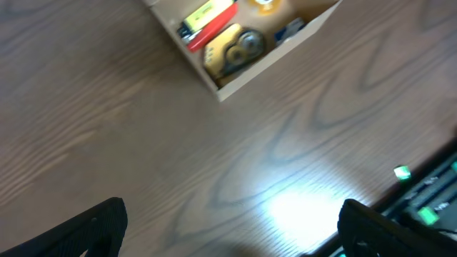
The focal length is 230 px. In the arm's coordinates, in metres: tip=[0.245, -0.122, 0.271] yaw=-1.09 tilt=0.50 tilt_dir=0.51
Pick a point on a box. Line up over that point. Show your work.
Box: at (170, 11)
Spot straight below the gripper: (232, 156)
Error right in the image ≈ -0.087 m
Error up in the image ≈ 0.201 m
Image right, in the arm's axes = (cos(yaw), sin(yaw)) = (cos(-1.09), sin(-1.09)) = (0.462, -0.887)
Image up, in the arm's axes = (-sin(yaw), cos(yaw)) = (0.887, 0.462)
Move = error right · image right + error up · image up = -0.087 · (0.462, -0.887) + 0.201 · (0.887, 0.462) = (0.138, 0.170) m
Goal = tip + move = (0.245, -0.122) + (0.138, 0.170) = (0.383, 0.048) m
Distance to move = √(0.138² + 0.170²) = 0.219 m
Lined up before the move (within 0.02 m)? 0.219 ≥ 0.02, so no
